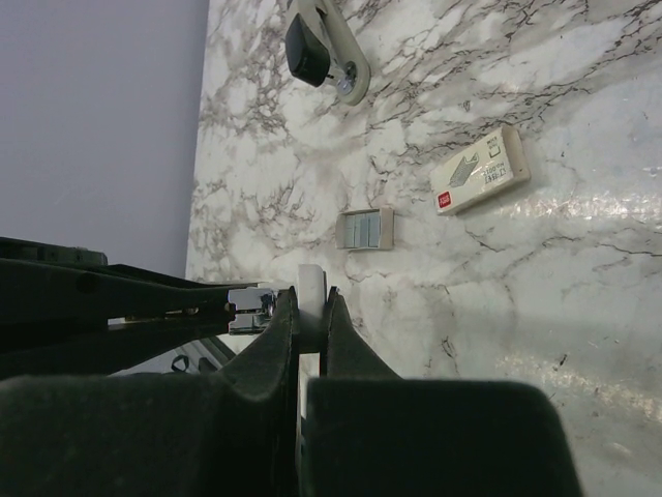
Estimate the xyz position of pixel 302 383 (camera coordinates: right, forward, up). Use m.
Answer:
(-0.006, 0.073, -0.024)

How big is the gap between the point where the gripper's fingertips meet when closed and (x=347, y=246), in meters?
0.192

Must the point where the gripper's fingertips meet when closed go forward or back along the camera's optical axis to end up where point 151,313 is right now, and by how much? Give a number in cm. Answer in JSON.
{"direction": "forward", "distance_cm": 1.8}

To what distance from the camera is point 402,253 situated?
29.2 centimetres

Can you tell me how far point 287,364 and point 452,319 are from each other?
0.189 meters

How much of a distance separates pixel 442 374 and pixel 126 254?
2.154ft

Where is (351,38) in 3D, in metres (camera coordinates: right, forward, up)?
(0.015, 0.352, 0.185)

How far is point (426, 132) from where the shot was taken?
0.278 meters

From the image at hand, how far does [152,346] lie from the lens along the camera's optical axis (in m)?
0.165

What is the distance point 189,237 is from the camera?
0.755 m

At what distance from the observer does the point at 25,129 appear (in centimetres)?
63.4

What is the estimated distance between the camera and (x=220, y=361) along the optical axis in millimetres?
570

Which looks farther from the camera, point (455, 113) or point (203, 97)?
point (203, 97)

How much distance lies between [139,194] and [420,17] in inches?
24.10

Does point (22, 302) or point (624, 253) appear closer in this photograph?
point (22, 302)

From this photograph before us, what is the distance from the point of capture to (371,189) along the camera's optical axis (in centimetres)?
32.4

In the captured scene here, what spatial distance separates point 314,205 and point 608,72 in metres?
0.257

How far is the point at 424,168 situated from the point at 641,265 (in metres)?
0.142

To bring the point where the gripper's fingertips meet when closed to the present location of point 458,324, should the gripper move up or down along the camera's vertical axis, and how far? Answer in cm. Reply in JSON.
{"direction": "down", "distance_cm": 2.6}

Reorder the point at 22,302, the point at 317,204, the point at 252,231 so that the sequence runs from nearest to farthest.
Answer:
1. the point at 22,302
2. the point at 317,204
3. the point at 252,231

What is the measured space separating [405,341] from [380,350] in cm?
2.9

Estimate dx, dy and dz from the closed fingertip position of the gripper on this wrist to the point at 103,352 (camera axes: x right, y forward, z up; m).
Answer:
(-0.081, 0.003, -0.019)

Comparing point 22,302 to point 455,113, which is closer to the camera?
point 22,302

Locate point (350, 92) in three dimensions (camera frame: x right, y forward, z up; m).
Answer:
(0.014, 0.341, 0.133)

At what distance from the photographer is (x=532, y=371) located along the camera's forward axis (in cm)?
20.9

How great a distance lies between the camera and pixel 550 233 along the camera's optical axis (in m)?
0.205

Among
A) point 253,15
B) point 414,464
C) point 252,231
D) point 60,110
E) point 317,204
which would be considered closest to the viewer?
point 414,464
